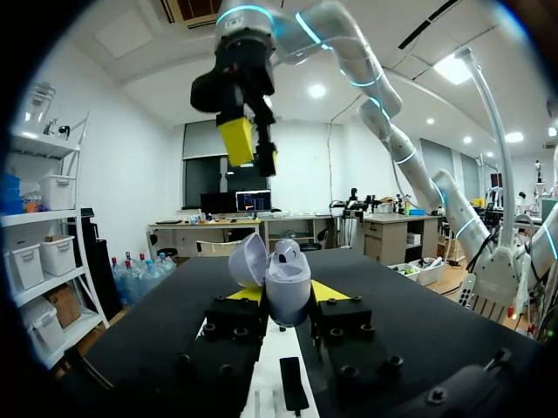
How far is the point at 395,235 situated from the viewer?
1710mm

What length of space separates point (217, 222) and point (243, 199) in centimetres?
56.4

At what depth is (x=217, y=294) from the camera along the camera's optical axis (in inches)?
15.02

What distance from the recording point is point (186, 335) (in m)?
0.219

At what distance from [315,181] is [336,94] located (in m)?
1.431

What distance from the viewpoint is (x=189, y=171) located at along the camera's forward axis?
2.812 metres

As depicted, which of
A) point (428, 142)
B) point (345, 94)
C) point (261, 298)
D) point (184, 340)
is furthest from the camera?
point (428, 142)

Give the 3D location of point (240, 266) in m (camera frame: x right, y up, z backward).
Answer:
(-0.027, -0.031, -0.100)

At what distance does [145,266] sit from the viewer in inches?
51.60

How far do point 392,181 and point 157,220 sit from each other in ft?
13.180

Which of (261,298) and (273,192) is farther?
(273,192)

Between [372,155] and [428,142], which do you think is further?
[428,142]

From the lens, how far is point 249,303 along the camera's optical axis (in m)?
0.082

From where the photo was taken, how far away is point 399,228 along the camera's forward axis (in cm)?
171.9

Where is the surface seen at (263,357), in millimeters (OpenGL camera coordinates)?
(-32, -194, -188)

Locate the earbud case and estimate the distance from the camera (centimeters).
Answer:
[288,282], 9.0 centimeters

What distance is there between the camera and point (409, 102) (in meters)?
1.972

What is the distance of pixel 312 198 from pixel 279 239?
0.860 meters
